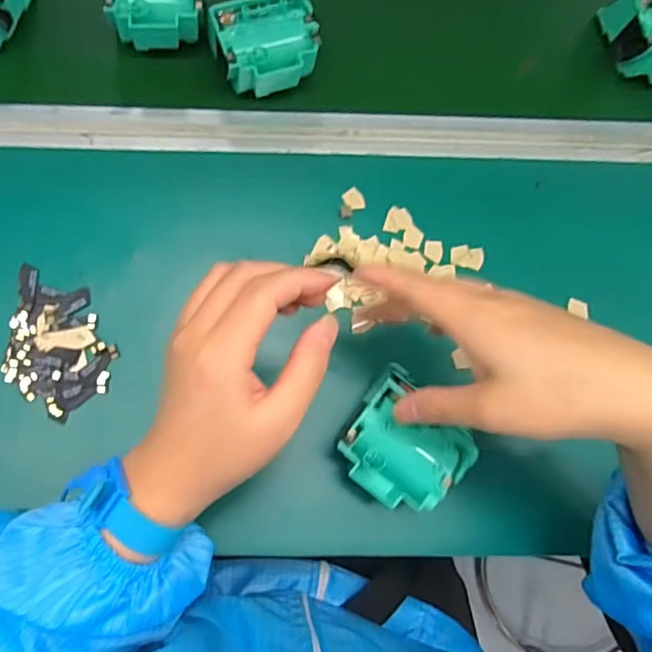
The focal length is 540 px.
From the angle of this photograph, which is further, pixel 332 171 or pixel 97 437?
pixel 332 171

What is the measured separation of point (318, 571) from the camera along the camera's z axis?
0.449 meters

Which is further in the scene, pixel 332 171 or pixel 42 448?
pixel 332 171

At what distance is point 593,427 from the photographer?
0.272 m

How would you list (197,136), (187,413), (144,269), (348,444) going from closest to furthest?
(187,413) < (348,444) < (144,269) < (197,136)

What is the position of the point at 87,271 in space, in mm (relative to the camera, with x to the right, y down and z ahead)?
(-178, -40, 382)

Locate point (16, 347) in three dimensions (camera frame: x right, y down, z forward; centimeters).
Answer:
(-22.0, 1.6, 35.3)

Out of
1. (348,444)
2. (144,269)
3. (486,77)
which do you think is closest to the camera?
(348,444)

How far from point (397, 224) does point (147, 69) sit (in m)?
0.242

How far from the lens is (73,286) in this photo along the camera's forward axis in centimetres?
37.7

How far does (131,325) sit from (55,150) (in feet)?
0.493

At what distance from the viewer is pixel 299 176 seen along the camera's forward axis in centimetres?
43.9

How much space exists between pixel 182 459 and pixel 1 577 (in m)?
0.117

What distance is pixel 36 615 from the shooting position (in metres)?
0.237

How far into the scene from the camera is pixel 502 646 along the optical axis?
103.8 cm

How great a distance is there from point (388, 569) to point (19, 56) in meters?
0.533

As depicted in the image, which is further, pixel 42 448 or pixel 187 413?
pixel 42 448

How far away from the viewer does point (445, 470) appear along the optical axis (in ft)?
1.172

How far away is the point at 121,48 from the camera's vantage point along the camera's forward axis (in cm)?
44.3

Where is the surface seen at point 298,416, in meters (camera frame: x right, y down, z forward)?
(-0.015, 0.046, 0.268)

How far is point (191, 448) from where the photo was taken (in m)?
0.257

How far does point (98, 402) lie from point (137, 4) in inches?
11.95

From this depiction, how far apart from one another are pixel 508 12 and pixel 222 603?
52.7 centimetres
